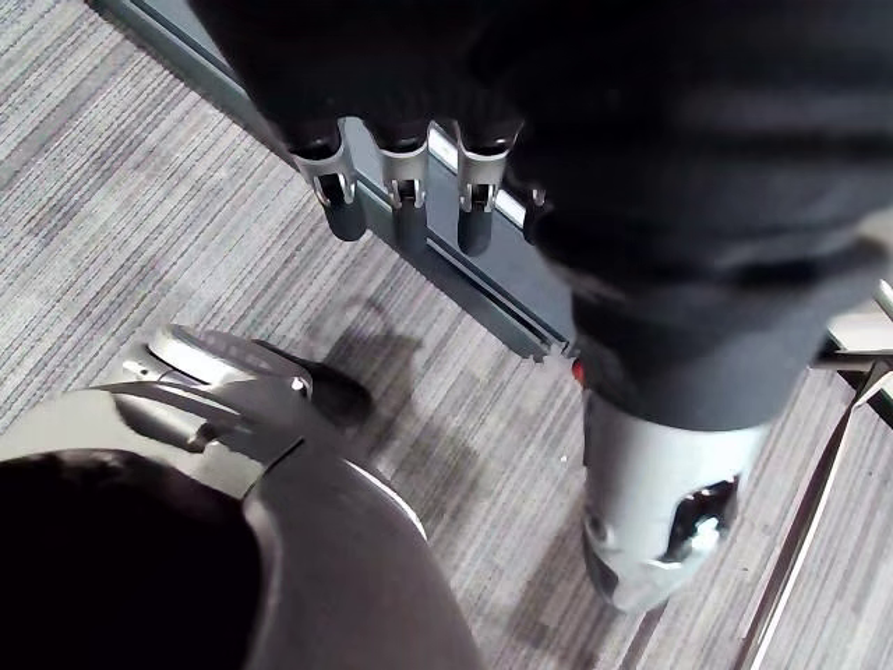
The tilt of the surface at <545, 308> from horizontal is 2°.
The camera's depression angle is 76°.
